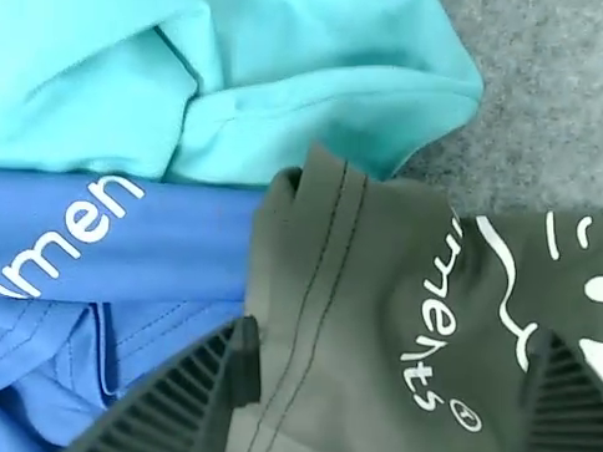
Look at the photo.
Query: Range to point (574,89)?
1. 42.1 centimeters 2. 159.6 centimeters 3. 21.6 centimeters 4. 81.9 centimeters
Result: 3
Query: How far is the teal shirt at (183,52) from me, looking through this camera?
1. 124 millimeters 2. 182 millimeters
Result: 2
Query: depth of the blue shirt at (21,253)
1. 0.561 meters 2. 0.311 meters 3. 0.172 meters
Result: 3
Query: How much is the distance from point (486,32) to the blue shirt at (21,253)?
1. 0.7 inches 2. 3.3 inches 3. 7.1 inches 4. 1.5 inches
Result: 3
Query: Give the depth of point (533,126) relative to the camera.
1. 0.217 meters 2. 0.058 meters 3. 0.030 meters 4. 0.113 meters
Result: 1
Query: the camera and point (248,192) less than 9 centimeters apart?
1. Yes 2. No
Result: 2
